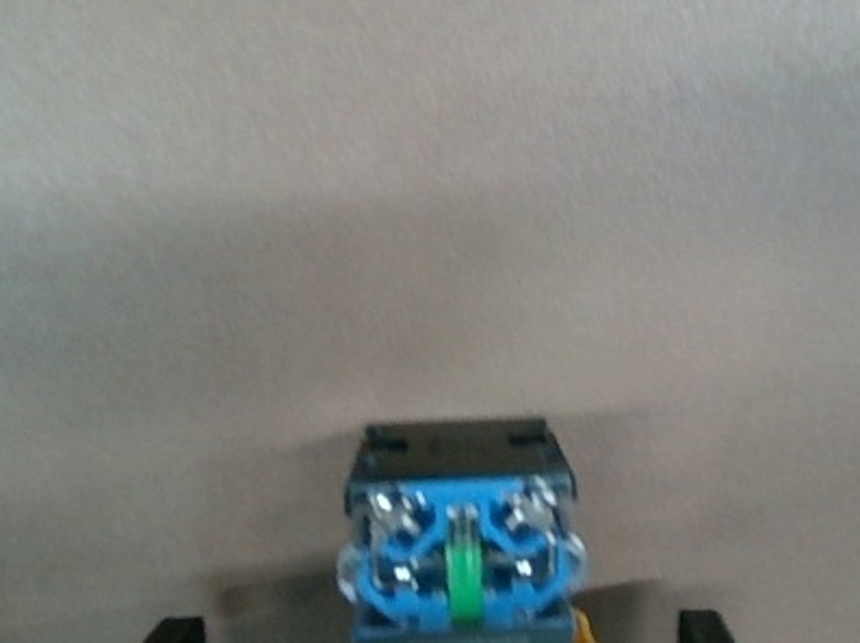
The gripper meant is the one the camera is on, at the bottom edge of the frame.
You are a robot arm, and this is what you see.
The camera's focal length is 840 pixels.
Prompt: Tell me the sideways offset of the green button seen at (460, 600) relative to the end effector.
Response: Close to 0.2 inches to the right.

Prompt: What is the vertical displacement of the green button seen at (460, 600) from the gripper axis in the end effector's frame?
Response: Shift 0.9 inches up to line up.

